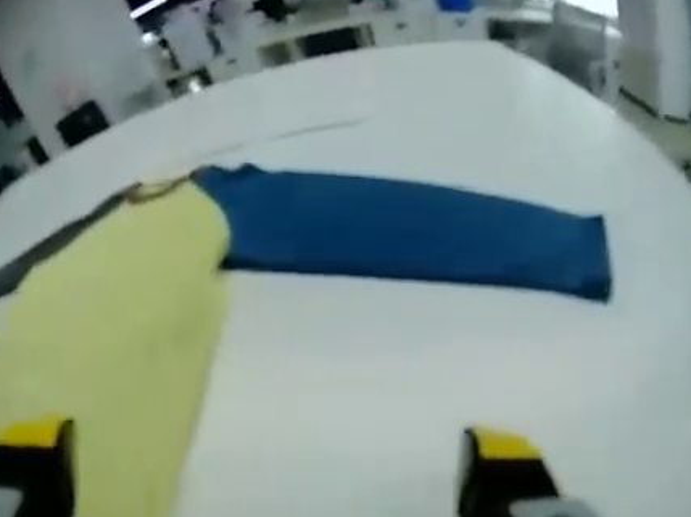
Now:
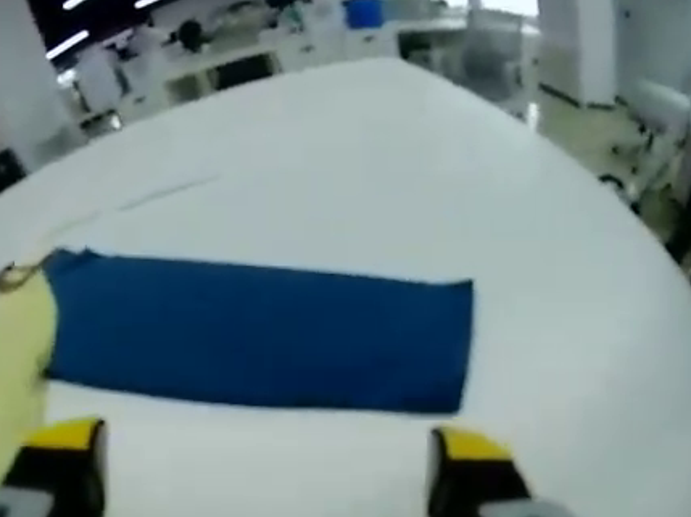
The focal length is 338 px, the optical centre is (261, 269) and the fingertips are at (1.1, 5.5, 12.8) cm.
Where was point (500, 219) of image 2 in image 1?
[610, 180]
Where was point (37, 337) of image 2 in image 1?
[213, 232]
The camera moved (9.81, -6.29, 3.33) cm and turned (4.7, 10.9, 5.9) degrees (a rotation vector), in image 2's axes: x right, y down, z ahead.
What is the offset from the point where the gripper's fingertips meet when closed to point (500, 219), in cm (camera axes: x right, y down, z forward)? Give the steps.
In image 1: (610, 180)
Lens distortion: too large to triangulate
Depth ≈ 22.1 cm
Right of the camera ≈ 19.2 cm
Down from the camera ≈ -4.0 cm
Offset = (right, down, depth) − fingertips = (19.2, -4.0, 22.1) − (1.1, 5.5, 12.8) = (18.1, -9.5, 9.3) cm
Between the fingers? no
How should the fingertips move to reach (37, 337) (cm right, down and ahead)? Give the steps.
In image 1: (213, 232)
Lens distortion: too large to triangulate
Depth ≈ 26.7 cm
Right of the camera ≈ -21.4 cm
Down from the camera ≈ 6.5 cm
Offset = (right, down, depth) − fingertips = (-21.4, 6.5, 26.7) − (1.1, 5.5, 12.8) = (-22.5, 1.0, 13.9) cm
Between the fingers? no
